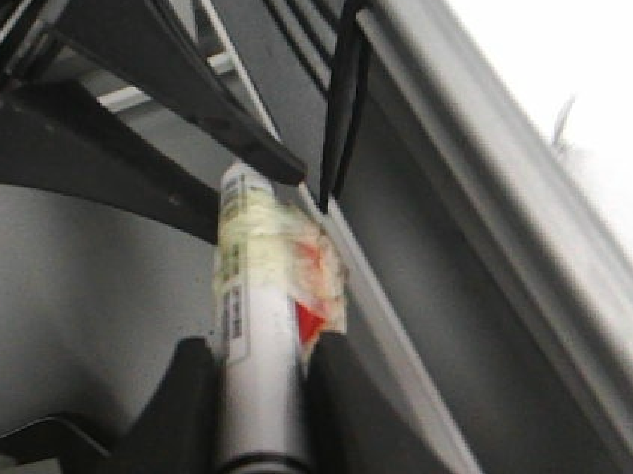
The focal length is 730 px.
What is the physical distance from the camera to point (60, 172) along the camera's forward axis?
17.1cm

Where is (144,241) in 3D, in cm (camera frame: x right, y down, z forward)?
(-28.6, 0.8, 120.4)

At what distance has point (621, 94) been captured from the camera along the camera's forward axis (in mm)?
244

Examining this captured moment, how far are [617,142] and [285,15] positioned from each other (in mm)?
359

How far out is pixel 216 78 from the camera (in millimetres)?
168

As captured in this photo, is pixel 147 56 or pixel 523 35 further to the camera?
pixel 523 35

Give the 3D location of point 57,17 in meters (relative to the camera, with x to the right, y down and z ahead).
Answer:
(-0.055, -0.047, 0.151)

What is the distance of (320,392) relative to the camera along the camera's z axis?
9.8 cm

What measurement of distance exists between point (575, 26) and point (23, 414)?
1039 millimetres

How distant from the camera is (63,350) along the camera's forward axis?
3.708ft

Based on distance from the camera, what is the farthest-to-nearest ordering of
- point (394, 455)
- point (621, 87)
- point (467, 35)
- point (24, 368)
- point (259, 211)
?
point (24, 368), point (467, 35), point (621, 87), point (259, 211), point (394, 455)

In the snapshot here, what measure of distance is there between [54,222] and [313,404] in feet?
3.92

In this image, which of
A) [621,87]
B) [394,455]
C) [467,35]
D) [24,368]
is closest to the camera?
[394,455]

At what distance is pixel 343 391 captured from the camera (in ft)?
0.31

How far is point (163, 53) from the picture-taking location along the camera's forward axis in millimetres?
158

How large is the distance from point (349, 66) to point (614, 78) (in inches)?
10.22

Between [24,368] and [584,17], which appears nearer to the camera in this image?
[584,17]

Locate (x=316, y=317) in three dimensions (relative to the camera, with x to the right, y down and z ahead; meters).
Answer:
(0.000, 0.013, 0.122)

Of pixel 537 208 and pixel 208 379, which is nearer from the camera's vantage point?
pixel 208 379

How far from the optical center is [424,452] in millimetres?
84

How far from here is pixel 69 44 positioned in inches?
6.12

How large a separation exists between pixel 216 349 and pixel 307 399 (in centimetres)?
1.7
